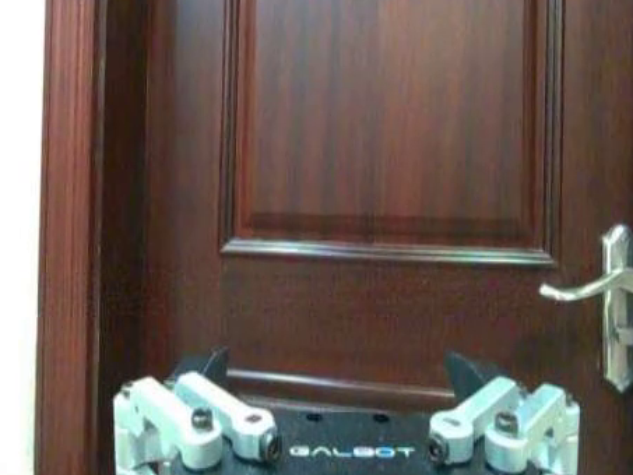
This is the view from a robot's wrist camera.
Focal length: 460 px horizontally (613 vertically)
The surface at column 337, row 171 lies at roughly 61 cm from the camera.
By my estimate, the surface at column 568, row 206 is 56 cm from the camera.
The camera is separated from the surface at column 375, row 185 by 60 cm.
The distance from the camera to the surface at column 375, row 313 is 60 cm.
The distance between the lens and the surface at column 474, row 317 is 58 cm.
